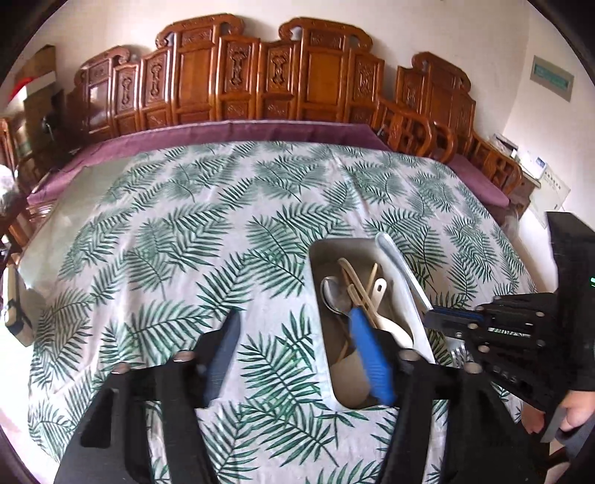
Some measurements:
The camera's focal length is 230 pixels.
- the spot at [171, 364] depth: 7.6 cm.
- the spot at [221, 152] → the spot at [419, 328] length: 58.7 cm.
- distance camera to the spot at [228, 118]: 106.3 cm.
